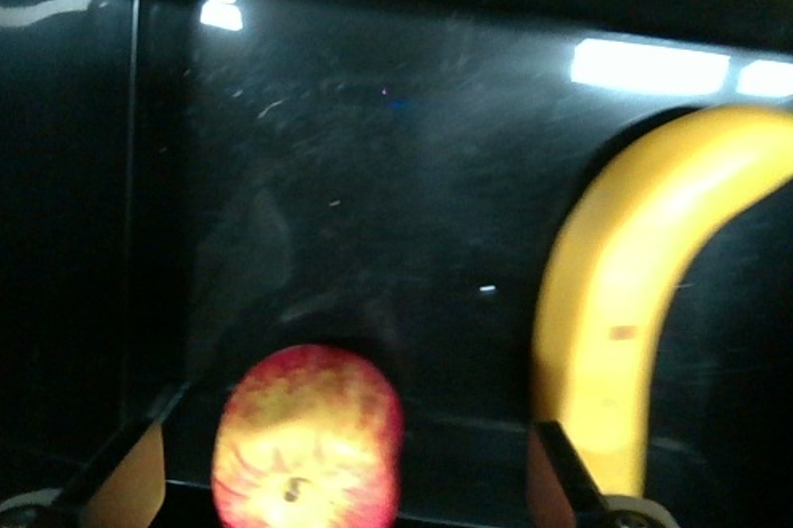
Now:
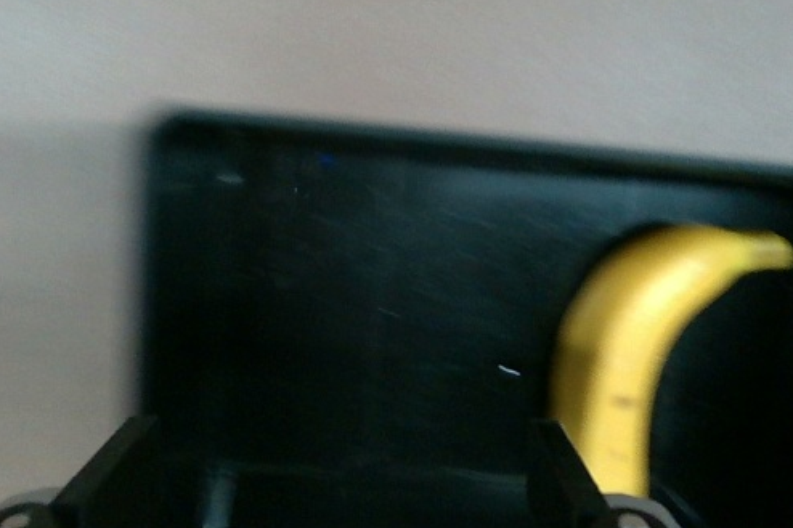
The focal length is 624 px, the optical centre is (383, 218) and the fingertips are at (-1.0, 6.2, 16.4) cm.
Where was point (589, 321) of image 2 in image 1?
[586, 227]
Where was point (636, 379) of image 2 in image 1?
[639, 304]
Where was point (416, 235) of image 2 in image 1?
[374, 107]
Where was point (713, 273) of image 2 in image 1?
[757, 169]
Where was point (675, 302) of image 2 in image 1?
[698, 205]
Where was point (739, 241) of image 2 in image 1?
out of view
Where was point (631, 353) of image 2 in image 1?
[635, 270]
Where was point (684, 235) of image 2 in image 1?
[728, 116]
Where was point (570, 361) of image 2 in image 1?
[560, 279]
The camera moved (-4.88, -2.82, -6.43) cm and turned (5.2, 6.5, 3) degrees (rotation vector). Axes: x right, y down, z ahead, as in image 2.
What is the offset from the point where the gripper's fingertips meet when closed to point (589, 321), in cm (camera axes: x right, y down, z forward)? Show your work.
Same point in image 1: (586, 227)
Lens distortion: small
Without the rotation = (586, 227) rotated by (-5.2, -6.5, -3) degrees = (513, 274)
Shift in x = 513 - 589 = -76 px
Pixels from centre = 513 - 383 = 130 px
Depth = (focal length · move right - pixels from centre · move ahead) / shift = (624 · (-4.88) - 130 · (-6.43)) / (-76) = (-3045.12 - (-835.9)) / (-76) = -2209.22 / (-76) = 29.1 cm
Right of the camera = (x - centre x) · depth / focal length = (589 - 383) · 29.1 / 624 = 9.6 cm
Down from the camera = (y - centre y) · depth / focal length = (321 - 218) · 29.1 / 624 = 4.8 cm
From the fingertips = (right, down, depth) - fingertips = (9.6, 4.8, 29.1) - (-1.0, 6.2, 16.4) = (10.6, -1.4, 12.7) cm
Is that point where the fingertips would close? no
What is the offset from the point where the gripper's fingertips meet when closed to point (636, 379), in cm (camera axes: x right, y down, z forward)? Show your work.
Same point in image 1: (639, 304)
Lens distortion: small
Without the rotation = (639, 304) rotated by (-5.2, -6.5, -3) degrees = (568, 347)
Shift in x = 568 - 636 = -68 px
Pixels from centre = 568 - 383 = 185 px
Depth = (focal length · move right - pixels from centre · move ahead) / shift = (624 · (-4.88) - 185 · (-6.43)) / (-68) = (-3045.12 - (-1189.55)) / (-68) = -1855.57 / (-68) = 27.3 cm
Right of the camera = (x - centre x) · depth / focal length = (636 - 383) · 27.3 / 624 = 11.1 cm
Down from the camera = (y - centre y) · depth / focal length = (379 - 218) · 27.3 / 624 = 7.0 cm
From the fingertips = (right, down, depth) - fingertips = (11.1, 7.0, 27.3) - (-1.0, 6.2, 16.4) = (12.1, 0.8, 10.9) cm
Is that point where the fingertips would close? no
